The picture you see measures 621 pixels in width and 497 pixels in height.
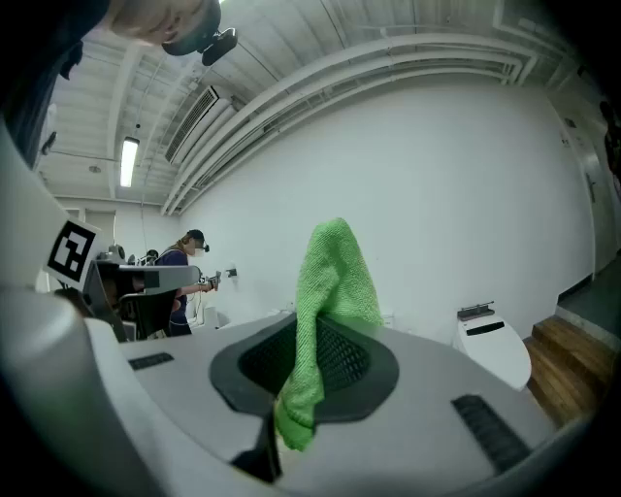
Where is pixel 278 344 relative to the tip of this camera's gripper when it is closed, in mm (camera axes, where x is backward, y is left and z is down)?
(28, 12, 9)

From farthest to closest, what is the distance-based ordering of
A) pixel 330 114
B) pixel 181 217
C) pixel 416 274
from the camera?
pixel 181 217 > pixel 330 114 > pixel 416 274

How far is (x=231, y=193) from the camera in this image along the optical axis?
195.0 cm

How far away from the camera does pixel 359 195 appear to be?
1.121 metres

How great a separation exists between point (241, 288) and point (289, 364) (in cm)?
200.0

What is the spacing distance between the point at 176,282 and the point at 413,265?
1216mm

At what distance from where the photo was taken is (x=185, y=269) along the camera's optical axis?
174mm

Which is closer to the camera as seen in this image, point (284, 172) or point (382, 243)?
point (382, 243)

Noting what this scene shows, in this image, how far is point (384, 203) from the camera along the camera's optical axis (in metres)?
1.029

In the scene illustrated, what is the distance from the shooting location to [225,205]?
2.013 meters

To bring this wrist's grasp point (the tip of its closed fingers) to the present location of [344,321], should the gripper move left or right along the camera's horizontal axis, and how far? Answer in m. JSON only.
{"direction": "right", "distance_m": 0.030}

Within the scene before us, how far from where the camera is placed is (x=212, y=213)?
2.217m

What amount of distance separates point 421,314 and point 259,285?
1.613 m

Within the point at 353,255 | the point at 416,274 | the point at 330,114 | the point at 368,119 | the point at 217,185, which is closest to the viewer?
the point at 353,255

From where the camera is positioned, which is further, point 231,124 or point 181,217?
point 181,217

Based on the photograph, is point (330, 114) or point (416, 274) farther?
point (330, 114)

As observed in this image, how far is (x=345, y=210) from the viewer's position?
1.173m

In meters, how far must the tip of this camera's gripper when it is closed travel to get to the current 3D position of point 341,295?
0.033

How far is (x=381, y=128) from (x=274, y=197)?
4.118 ft

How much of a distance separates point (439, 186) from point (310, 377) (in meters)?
1.311

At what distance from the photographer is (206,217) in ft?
7.709

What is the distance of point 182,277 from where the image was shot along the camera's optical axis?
171 mm

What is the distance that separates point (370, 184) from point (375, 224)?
32.6 centimetres

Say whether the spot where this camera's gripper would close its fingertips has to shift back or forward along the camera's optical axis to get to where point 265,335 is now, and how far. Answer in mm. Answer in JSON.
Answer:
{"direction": "back", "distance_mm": 36}

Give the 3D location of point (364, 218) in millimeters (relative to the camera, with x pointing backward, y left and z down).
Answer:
(-1102, -422, -193)

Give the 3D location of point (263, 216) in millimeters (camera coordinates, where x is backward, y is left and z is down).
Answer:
(-1610, 537, -303)

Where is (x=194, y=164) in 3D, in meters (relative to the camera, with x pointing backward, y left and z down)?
(-1.619, 1.658, -1.130)
